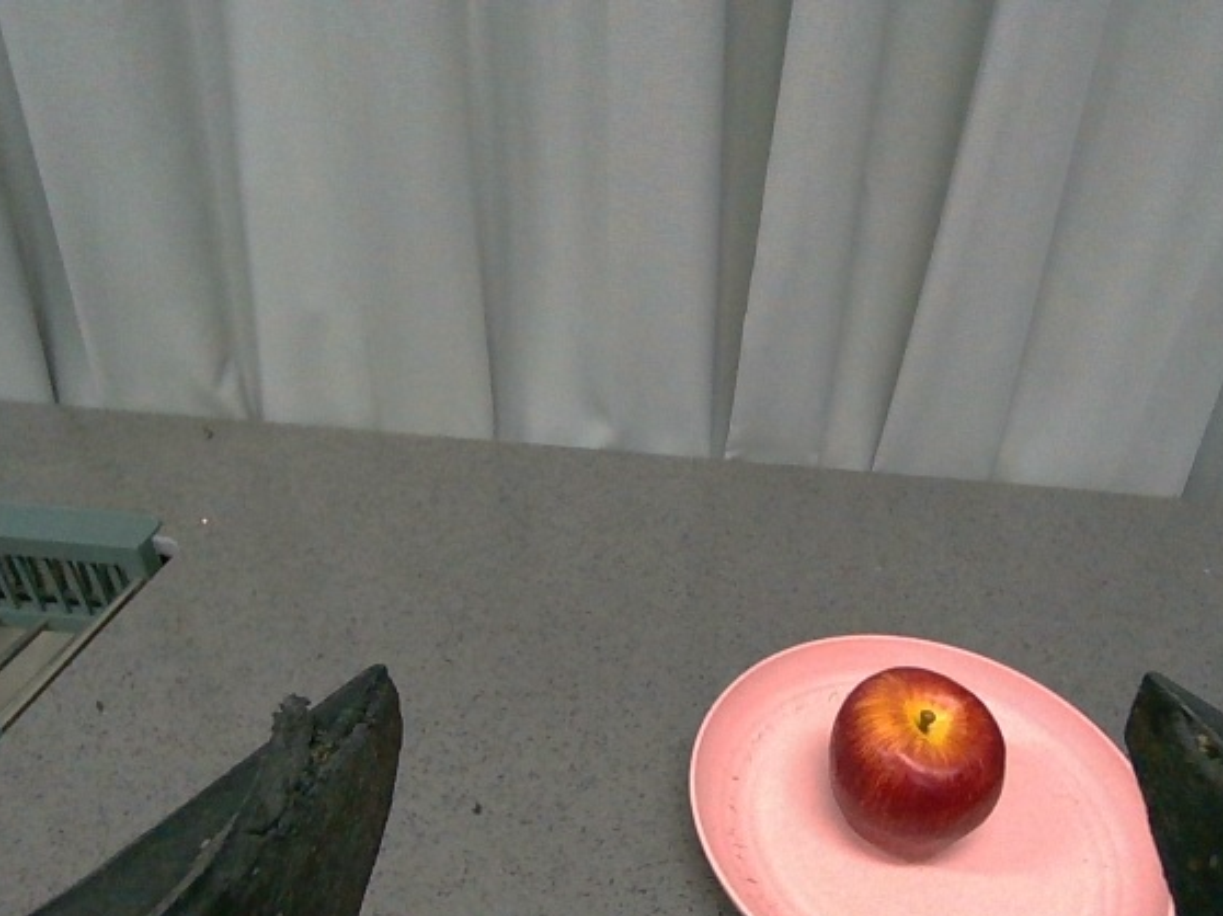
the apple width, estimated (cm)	7.7
